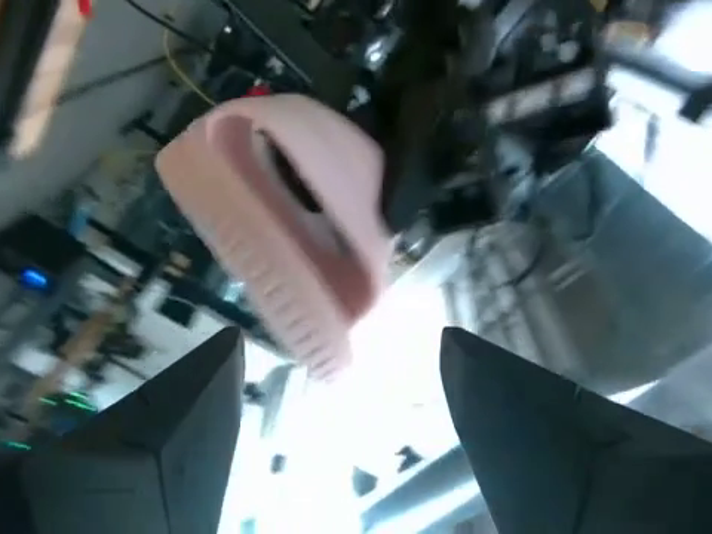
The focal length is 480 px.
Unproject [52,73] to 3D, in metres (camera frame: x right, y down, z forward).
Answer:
(-0.398, -0.255, 0.595)

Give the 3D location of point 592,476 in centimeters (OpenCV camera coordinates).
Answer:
(2.9, 2.6, 6.2)

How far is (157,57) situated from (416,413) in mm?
3350

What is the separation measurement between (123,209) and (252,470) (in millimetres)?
2631

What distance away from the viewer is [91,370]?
3524mm

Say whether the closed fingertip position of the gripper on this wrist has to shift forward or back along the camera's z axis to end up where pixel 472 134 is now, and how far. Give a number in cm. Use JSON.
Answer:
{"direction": "forward", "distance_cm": 13.4}

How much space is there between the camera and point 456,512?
3385mm

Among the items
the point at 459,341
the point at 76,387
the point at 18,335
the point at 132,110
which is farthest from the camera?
the point at 132,110

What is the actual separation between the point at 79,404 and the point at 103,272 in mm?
1009

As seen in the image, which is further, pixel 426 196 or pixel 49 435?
pixel 49 435

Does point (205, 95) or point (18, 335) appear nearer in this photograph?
point (18, 335)

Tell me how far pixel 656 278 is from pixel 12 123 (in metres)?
3.274

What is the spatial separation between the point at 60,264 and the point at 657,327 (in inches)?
145.56

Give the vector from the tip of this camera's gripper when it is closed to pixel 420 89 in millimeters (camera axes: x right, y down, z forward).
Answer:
(32, -108, 139)

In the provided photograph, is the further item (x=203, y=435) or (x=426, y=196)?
(x=426, y=196)

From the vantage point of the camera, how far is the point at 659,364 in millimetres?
2848

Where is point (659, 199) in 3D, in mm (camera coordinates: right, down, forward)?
(1854, -416, 3157)

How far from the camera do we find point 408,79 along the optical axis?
10.28 inches

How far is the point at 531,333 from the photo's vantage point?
136.45 inches

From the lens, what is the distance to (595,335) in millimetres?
3159

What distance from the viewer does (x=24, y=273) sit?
2.954m

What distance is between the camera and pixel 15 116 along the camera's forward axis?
0.561 metres

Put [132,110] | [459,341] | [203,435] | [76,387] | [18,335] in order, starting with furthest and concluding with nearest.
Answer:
[132,110], [76,387], [18,335], [459,341], [203,435]

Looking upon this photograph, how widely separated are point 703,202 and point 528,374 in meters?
3.522

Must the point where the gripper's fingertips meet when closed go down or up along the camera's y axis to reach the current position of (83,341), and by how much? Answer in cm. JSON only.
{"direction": "down", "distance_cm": 50.2}

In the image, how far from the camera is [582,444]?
63mm

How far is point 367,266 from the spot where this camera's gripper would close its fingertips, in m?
0.093
